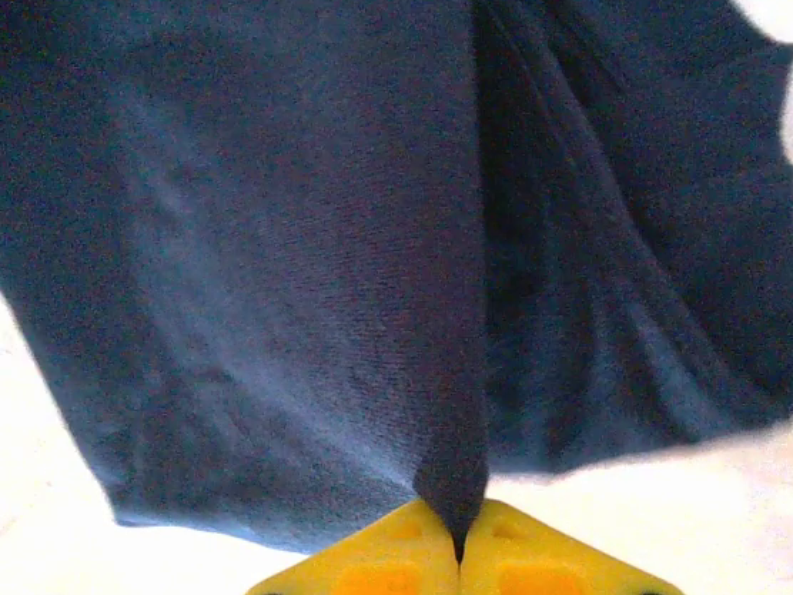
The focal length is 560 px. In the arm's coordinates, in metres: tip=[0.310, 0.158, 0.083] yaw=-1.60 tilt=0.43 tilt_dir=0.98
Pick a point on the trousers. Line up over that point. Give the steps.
Trousers: at (287, 236)
Where the gripper would land: (542, 401)
Gap right in the image ≈ -0.064 m
Gap up in the image ≈ 0.044 m
Image right, in the arm's axes = (cos(yaw), sin(yaw)) = (cos(-1.60), sin(-1.60)) = (-0.029, -1.000)
Image up, in the arm's axes = (-sin(yaw), cos(yaw)) = (1.000, -0.029)
Move = gap right * image right + gap up * image up = -0.064 * (-0.029, -1.000) + 0.044 * (1.000, -0.029) = (0.046, 0.063) m
Target = tip + move = (0.310, 0.158) + (0.046, 0.063) = (0.356, 0.221) m
Distance to move = sqrt(0.046^2 + 0.063^2) = 0.078 m
Already lined up (within 0.02 m)? 0.078 >= 0.02, so no
